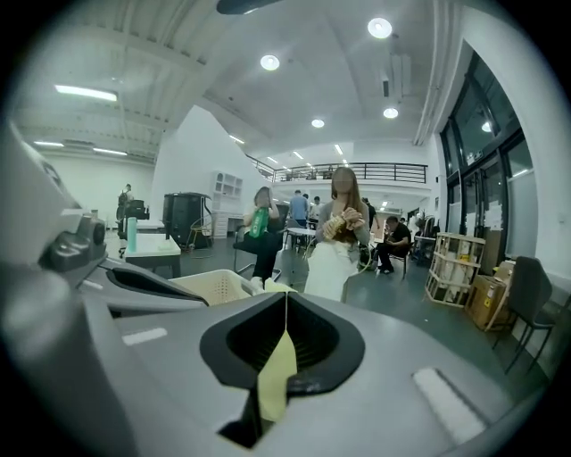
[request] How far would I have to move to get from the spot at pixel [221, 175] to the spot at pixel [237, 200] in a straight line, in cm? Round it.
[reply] 93 cm.
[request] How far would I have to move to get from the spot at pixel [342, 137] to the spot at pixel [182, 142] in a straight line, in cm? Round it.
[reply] 624 cm.
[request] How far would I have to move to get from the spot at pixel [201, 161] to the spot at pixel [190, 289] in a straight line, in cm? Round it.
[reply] 384 cm.
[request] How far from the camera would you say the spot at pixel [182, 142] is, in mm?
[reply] 2422 mm.
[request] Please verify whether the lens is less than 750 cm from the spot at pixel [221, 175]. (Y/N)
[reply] Y.
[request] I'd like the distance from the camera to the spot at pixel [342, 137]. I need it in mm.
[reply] 5351 mm.
